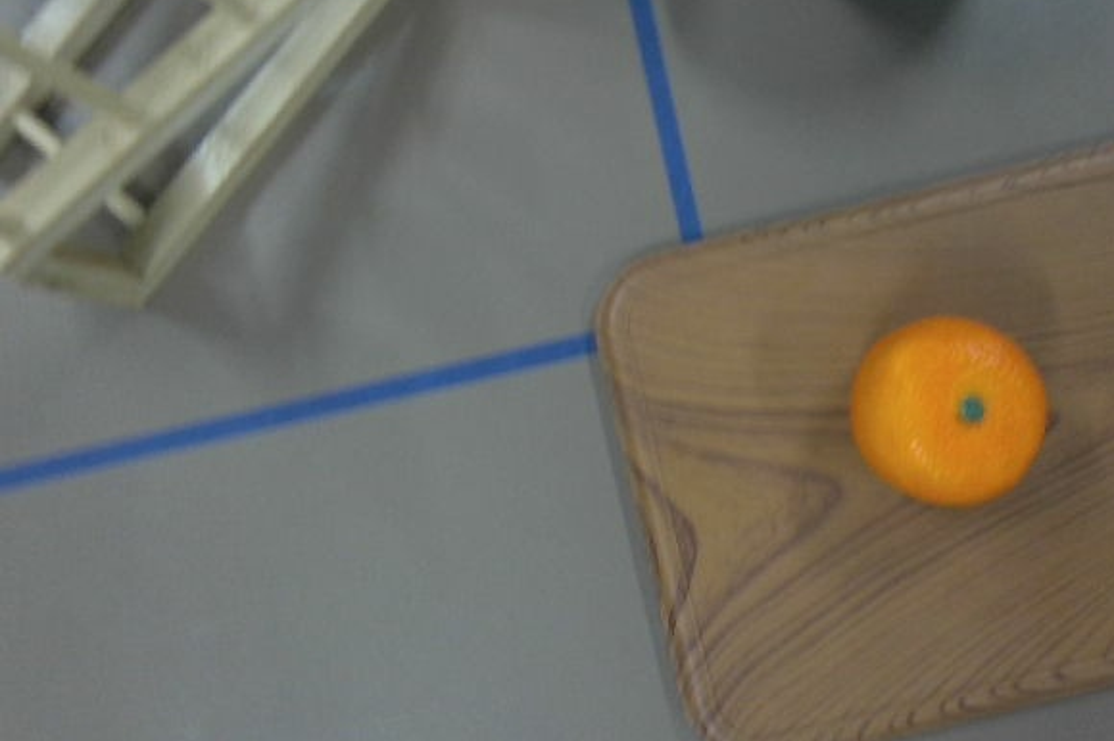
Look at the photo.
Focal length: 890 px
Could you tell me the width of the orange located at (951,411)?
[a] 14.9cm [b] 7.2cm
[b]
